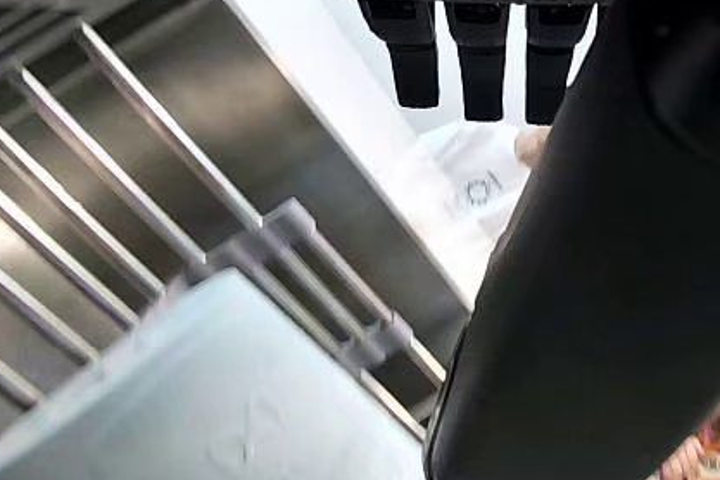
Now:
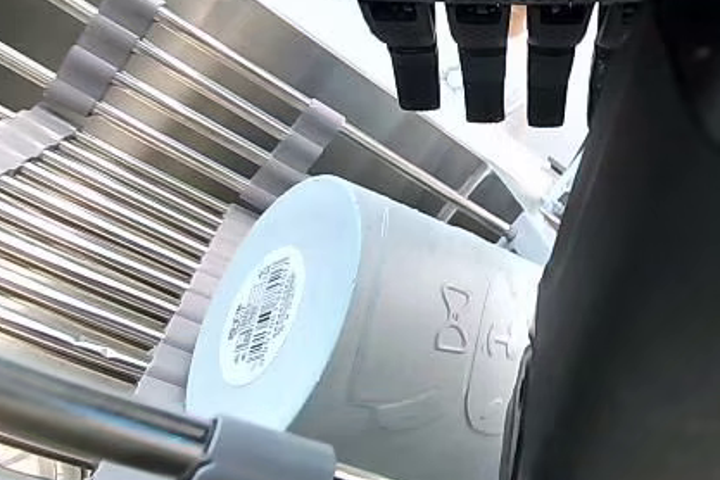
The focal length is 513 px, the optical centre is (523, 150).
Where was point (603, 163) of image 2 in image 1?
on the gripper
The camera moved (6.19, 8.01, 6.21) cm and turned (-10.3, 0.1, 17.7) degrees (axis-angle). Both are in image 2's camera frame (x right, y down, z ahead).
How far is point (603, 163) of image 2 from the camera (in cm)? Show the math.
Match in image 1: it moves with the camera, so can't triangulate
Depth: about 5.5 cm
